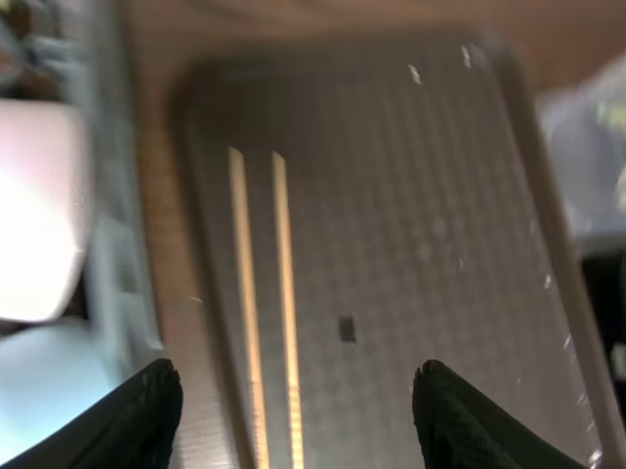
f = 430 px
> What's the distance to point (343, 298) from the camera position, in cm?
31.5 centimeters
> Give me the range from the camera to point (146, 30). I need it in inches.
12.2 inches
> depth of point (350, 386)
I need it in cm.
30.8 centimeters
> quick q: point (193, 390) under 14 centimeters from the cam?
nope
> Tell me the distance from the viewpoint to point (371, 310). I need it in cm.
31.9 centimeters
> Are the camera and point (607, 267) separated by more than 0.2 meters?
yep
